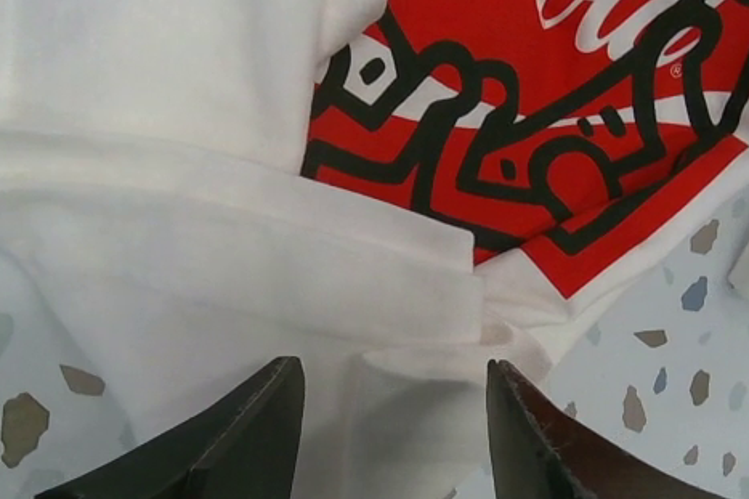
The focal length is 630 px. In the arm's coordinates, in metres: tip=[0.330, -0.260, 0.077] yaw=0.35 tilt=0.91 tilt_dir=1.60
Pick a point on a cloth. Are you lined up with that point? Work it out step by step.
Cloth: at (119, 39)
Spot straight below the gripper: (378, 365)
Offset right in the picture ≈ -0.062 m
Offset up in the picture ≈ 0.087 m
Picture right, in the arm's axes = (cos(yaw), sin(yaw)) = (cos(0.35), sin(0.35)) = (0.939, 0.343)
Picture up, in the arm's axes = (-sin(yaw), cos(yaw)) = (-0.343, 0.939)
Move = offset right × picture right + offset up × picture up = -0.062 × (0.939, 0.343) + 0.087 × (-0.343, 0.939) = (-0.088, 0.060) m
New position = tip + move = (0.330, -0.260) + (-0.088, 0.060) = (0.242, -0.200) m
Distance to move = √((-0.088)² + 0.060²) = 0.107 m
Lined up (within 0.02 m)? 0.107 ≥ 0.02, so no
